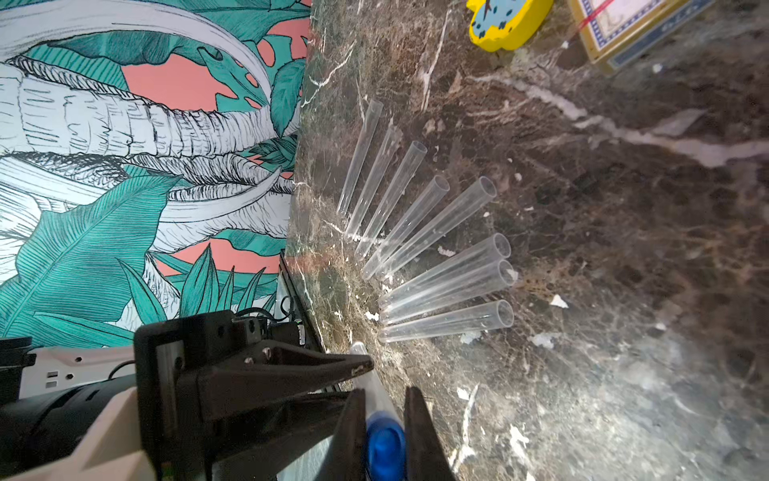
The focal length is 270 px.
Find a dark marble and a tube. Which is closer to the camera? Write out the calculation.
Dark marble: pixel (631, 216), depth ≈ 11.7 cm
Tube: pixel (375, 106), depth ≈ 30.3 cm
Depths: 11.7 < 30.3
Answer: dark marble
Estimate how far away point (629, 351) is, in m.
0.117
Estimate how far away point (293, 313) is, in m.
0.590
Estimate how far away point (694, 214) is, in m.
0.102
